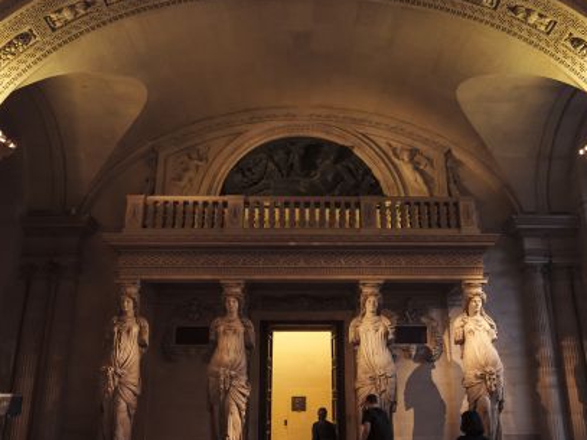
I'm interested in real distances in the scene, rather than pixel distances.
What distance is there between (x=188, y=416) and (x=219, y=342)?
6.61ft

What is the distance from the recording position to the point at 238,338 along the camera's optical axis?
753cm

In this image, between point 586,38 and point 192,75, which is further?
point 192,75

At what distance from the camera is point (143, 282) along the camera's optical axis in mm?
8498

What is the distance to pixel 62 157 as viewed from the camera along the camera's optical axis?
9.69m

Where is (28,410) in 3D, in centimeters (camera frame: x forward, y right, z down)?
(836, -452, 328)

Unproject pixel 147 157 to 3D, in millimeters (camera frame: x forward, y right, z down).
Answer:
(10191, -2907, -1198)

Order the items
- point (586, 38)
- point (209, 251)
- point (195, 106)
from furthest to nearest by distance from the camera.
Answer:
point (195, 106), point (209, 251), point (586, 38)

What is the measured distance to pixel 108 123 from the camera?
9.49 metres

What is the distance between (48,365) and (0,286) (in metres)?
1.82

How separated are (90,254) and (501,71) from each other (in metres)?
7.95

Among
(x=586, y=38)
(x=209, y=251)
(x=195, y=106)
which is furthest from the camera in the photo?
(x=195, y=106)

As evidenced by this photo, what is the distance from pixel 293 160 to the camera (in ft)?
33.9

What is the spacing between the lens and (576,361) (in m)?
8.37

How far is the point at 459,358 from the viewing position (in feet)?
28.4

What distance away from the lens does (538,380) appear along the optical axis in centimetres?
847

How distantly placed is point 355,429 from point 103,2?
7666mm

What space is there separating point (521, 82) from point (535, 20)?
5.81ft

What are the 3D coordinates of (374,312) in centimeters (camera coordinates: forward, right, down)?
(771, 128, 148)

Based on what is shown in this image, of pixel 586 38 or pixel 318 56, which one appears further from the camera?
pixel 318 56

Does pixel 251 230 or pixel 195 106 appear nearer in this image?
pixel 251 230

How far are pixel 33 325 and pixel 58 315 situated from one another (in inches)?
17.3

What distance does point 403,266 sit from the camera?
8053 millimetres
